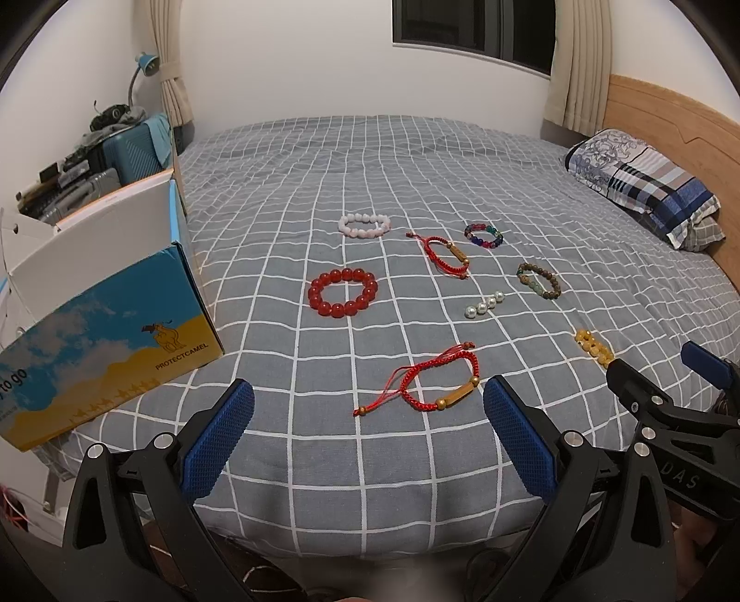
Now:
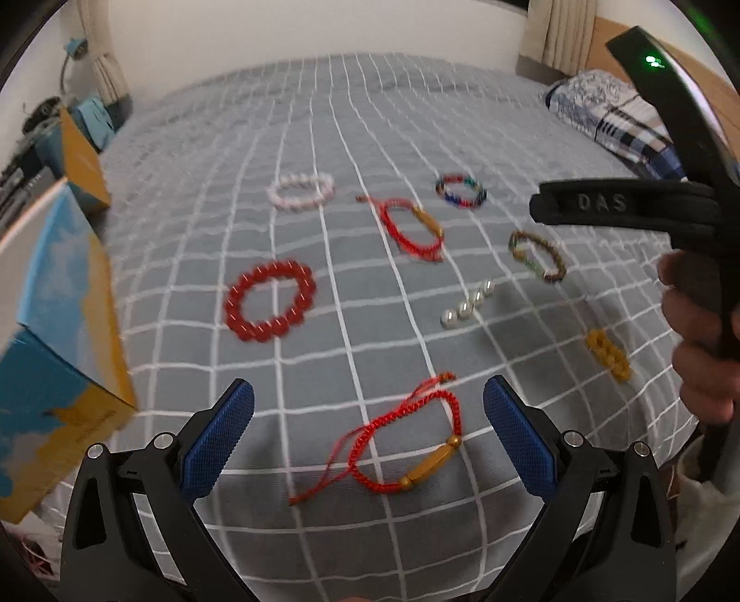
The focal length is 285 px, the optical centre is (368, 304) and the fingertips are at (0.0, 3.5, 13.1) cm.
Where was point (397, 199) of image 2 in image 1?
[436, 237]
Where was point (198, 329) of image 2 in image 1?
[287, 303]
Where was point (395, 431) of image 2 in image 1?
[433, 374]
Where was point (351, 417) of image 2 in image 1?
[402, 362]
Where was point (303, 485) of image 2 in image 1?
[365, 401]
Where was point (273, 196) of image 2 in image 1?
[343, 226]
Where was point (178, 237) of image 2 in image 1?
[265, 244]
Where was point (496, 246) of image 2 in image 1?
[507, 273]
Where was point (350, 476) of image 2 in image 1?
[401, 397]
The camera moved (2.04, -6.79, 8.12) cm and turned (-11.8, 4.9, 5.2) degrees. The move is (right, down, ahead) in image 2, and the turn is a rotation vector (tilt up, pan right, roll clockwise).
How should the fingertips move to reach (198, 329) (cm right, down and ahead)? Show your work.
In image 1: (287, 303)
Lens distortion: significant, but it mostly cancels in the depth
With the camera's turn undone = (287, 303) rotated by (11.8, -4.9, -5.2) degrees = (255, 252)
Disparity in y = 252 - 329 = -77 px
Pixels from centre = 252 - 304 = -52 px
Depth = (focal length · move down - pixels from centre · move ahead) / disparity = (285 · (-6.79) - (-52) · 8.12) / (-77) = (-1935.15 - (-422.24)) / (-77) = -1512.91 / (-77) = 19.6 cm
Right of the camera ≈ -13.5 cm
Down from the camera ≈ 2.0 cm
Offset = (right, down, depth) - fingertips = (-13.5, 2.0, 19.6) - (0.0, 3.5, 13.1) = (-13.5, -1.5, 6.5) cm
Between the fingers? no
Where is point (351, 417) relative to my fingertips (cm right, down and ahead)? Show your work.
In image 1: (402, 362)
Lens distortion: small
With the camera's turn undone = (402, 362) rotated by (11.8, -4.9, -5.2) degrees = (379, 300)
Disparity in y = 300 - 417 = -117 px
Pixels from centre = 300 - 304 = -4 px
Depth = (focal length · move down - pixels from centre · move ahead) / disparity = (285 · (-6.79) - (-4) · 8.12) / (-117) = (-1935.15 - (-32.48)) / (-117) = -1902.67 / (-117) = 16.3 cm
Right of the camera ≈ -1.0 cm
Down from the camera ≈ 6.8 cm
Offset = (right, down, depth) - fingertips = (-1.0, 6.8, 16.3) - (0.0, 3.5, 13.1) = (-1.0, 3.3, 3.2) cm
Between the fingers? no
